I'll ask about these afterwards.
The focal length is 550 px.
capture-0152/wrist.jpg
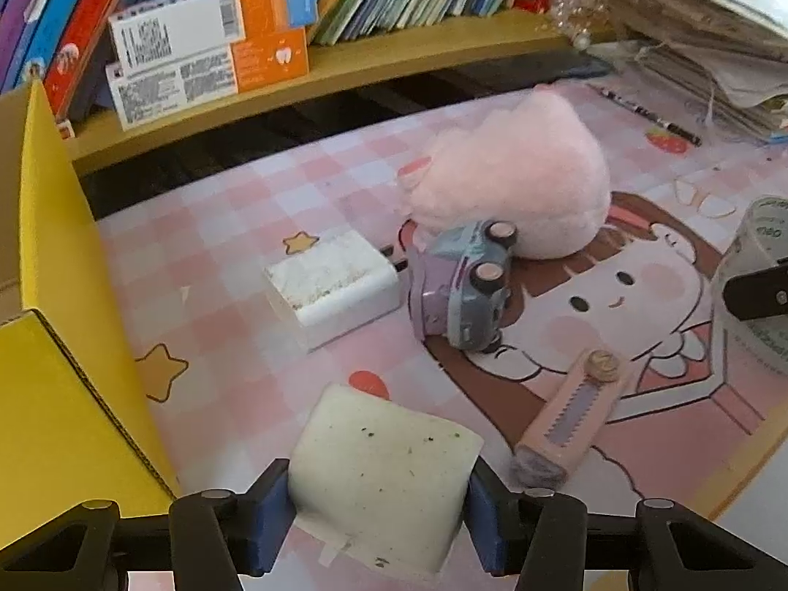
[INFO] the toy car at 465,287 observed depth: 215 millimeters
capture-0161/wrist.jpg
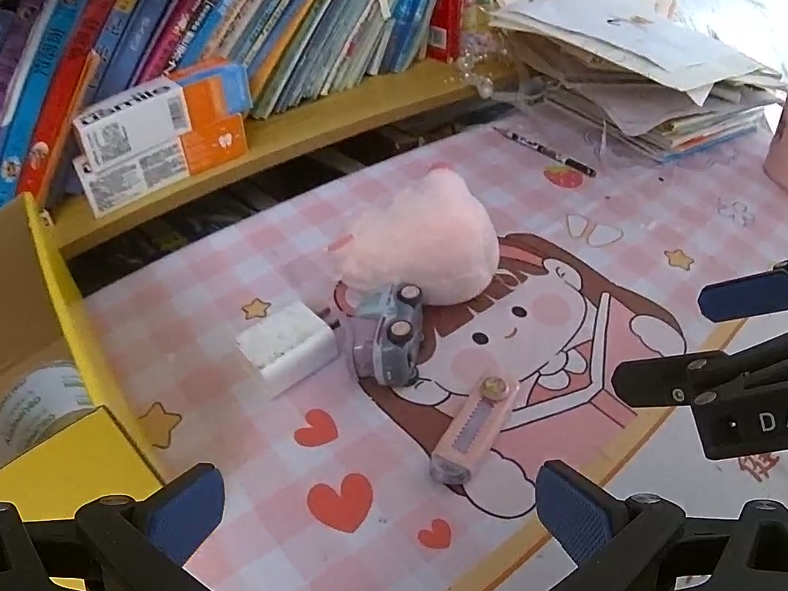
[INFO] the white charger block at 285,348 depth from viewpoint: 310 millimeters
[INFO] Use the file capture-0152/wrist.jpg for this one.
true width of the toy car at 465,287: 44 millimeters
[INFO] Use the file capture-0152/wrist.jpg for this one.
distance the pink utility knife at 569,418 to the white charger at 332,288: 112 millimeters
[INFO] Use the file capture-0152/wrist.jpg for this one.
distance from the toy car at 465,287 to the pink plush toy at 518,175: 65 millimeters
